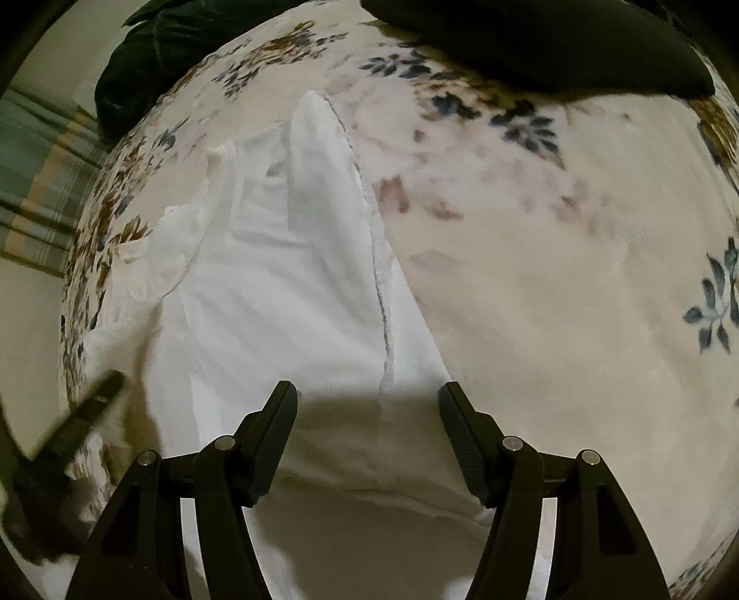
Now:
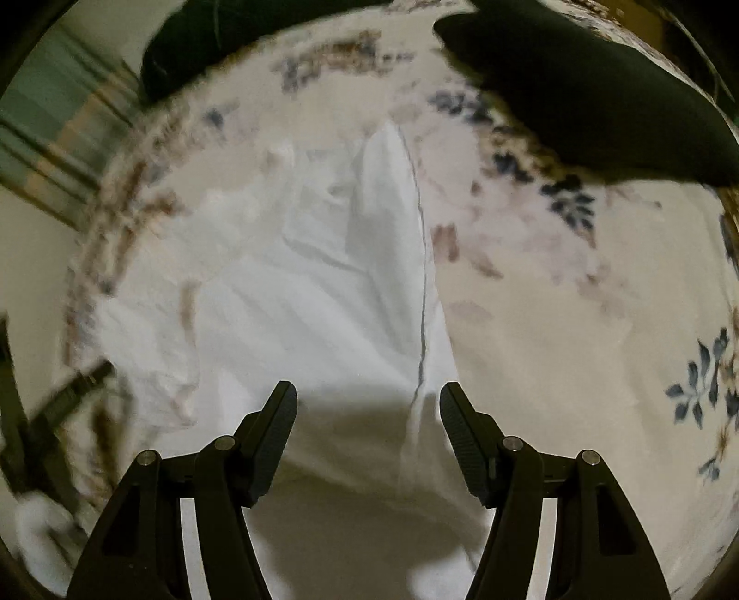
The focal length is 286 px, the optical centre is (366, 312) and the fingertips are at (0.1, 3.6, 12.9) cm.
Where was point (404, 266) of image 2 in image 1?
[344, 225]
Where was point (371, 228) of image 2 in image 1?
[307, 197]
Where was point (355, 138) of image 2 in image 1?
[288, 117]
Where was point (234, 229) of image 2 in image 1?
[188, 236]
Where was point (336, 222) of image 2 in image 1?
[276, 202]
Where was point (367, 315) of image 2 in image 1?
[318, 290]
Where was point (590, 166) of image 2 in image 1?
[541, 90]
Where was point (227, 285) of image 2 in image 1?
[187, 292]
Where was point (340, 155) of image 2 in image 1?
[273, 136]
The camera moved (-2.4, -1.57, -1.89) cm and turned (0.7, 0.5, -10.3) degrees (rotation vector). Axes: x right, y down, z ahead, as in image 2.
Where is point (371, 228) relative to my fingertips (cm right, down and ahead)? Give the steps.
Same point in image 1: (307, 197)
Lens distortion: small
Corrected for the turn = (307, 197) rotated by (-0.7, -0.5, 10.3) degrees = (326, 192)
Shift in x = 326 - 371 = -45 px
Pixels from centre = 326 - 366 = -40 px
Depth = (focal length · move right - pixels from centre · move ahead) / shift = (286 · (-2.4) - (-40) · (-1.89)) / (-45) = (-686.4 - 75.6) / (-45) = -762 / (-45) = 16.9 cm
Right of the camera = (x - centre x) · depth / focal length = (371 - 366) · 16.9 / 286 = 0.3 cm
Down from the camera = (y - centre y) · depth / focal length = (228 - 312) · 16.9 / 286 = -5.0 cm
Offset = (right, down, depth) - fingertips = (0.3, -5.0, 16.9) - (0.1, 3.6, 12.9) = (0.2, -8.6, 4.0) cm
Is that point where the fingertips would close? no
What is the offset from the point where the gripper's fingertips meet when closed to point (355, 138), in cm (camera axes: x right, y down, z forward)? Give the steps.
Same point in image 1: (288, 117)
Lens distortion: too large to triangulate
Depth ≈ 20.4 cm
Right of the camera ≈ -0.9 cm
Down from the camera ≈ -14.3 cm
Offset = (right, down, depth) - fingertips = (-0.9, -14.3, 20.4) - (0.1, 3.6, 12.9) = (-1.0, -17.9, 7.5) cm
Is that point where the fingertips would close? no
